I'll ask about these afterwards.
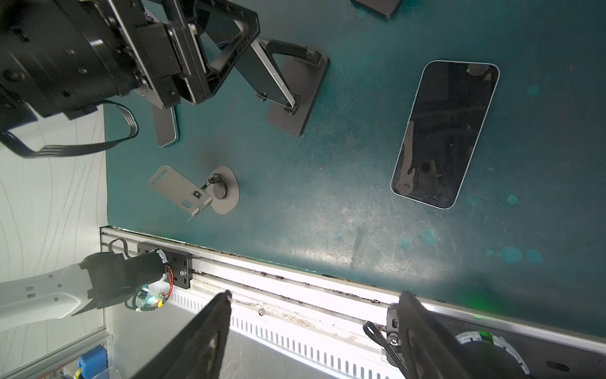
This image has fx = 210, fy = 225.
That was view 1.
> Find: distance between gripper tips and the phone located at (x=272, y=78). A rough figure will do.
21 cm.
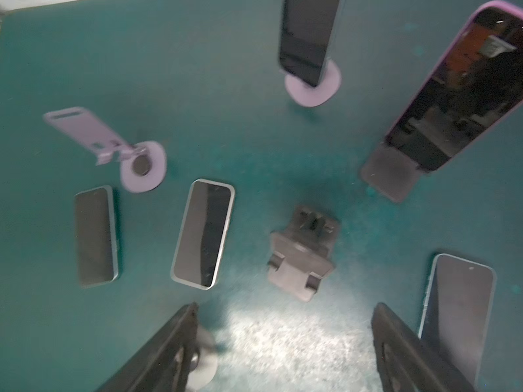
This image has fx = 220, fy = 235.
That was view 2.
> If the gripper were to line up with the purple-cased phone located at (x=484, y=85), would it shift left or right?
Right.
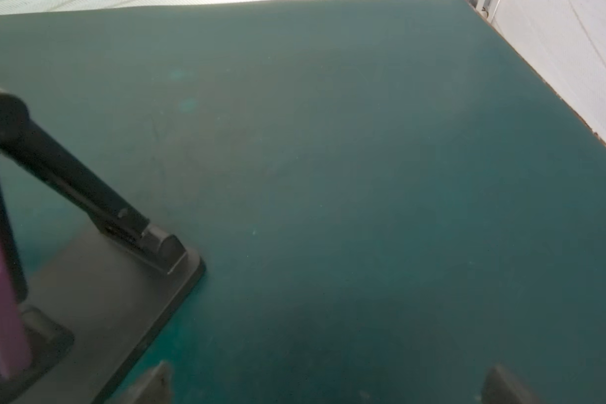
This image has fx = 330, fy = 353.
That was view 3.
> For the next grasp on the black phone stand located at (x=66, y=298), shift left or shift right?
Left.
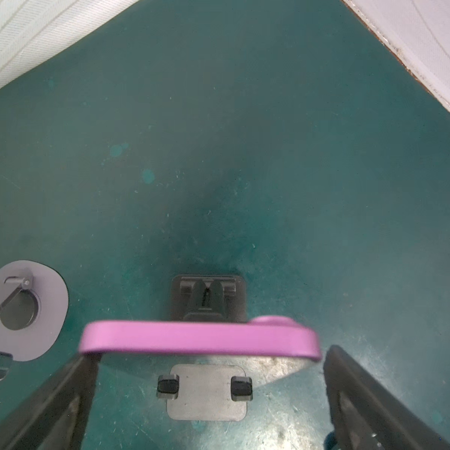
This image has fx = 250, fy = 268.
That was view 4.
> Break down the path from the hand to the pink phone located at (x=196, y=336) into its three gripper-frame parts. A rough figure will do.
0 cm left, 3 cm up, 1 cm back.
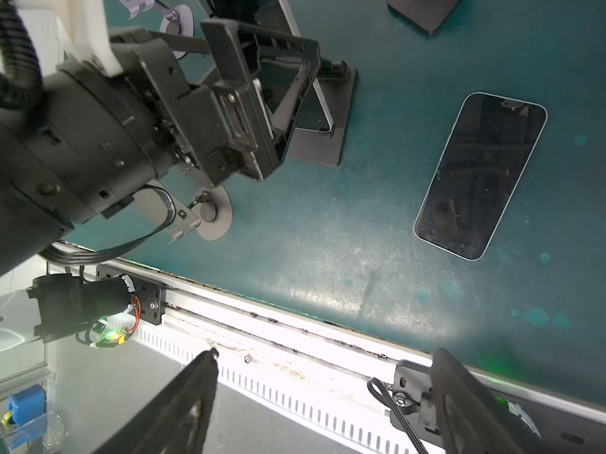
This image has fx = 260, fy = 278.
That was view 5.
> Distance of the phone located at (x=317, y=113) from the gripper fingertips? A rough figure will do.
22 cm.
